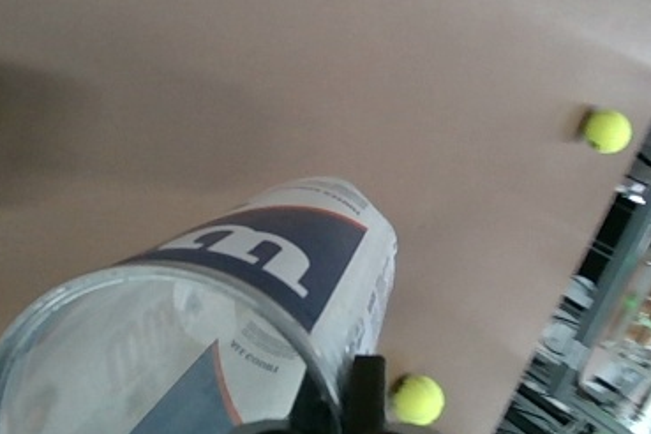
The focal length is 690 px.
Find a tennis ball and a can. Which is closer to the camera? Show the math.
Tennis ball: pixel (607, 129), depth: about 102.1 cm
Can: pixel (189, 341), depth: about 20.1 cm
Compare the depths: 20.1 < 102.1
Answer: can
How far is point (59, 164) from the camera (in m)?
0.38
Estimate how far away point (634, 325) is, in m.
2.15
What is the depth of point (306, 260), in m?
0.16
